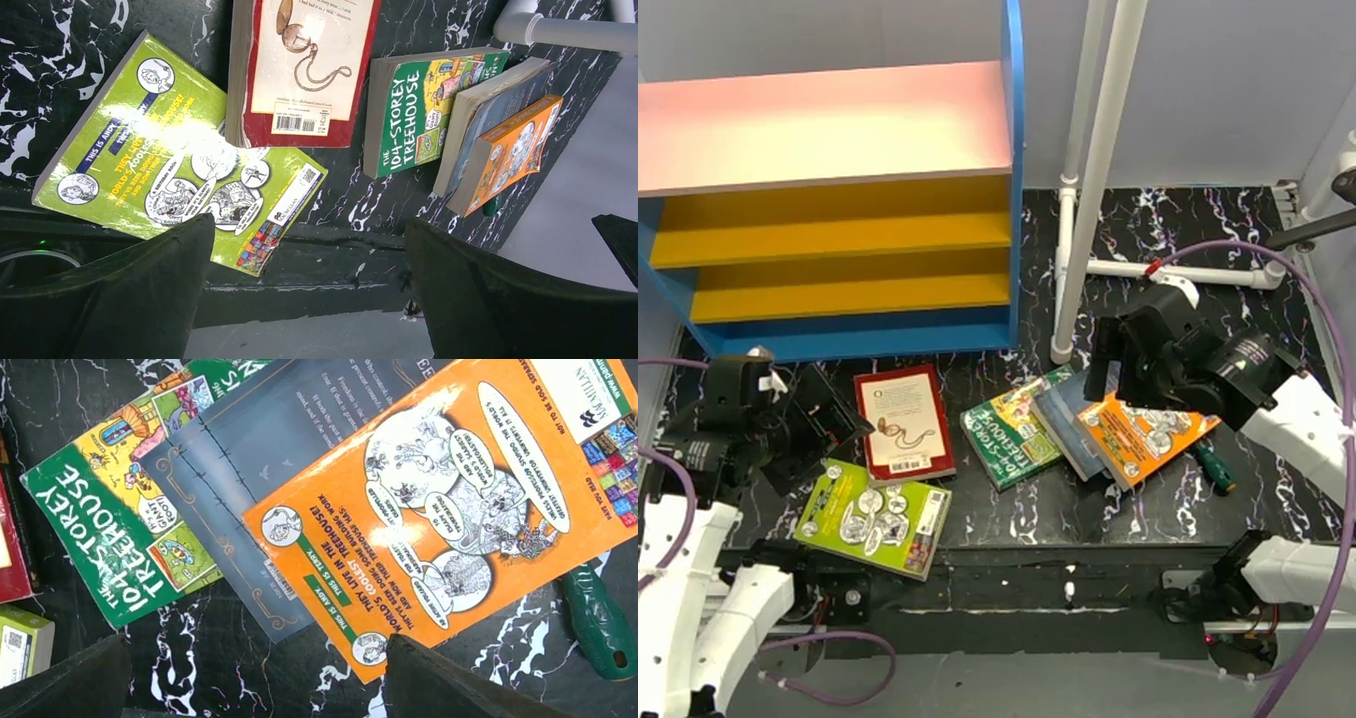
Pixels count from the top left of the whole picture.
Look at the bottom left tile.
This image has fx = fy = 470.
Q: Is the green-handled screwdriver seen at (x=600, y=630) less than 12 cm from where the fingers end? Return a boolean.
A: False
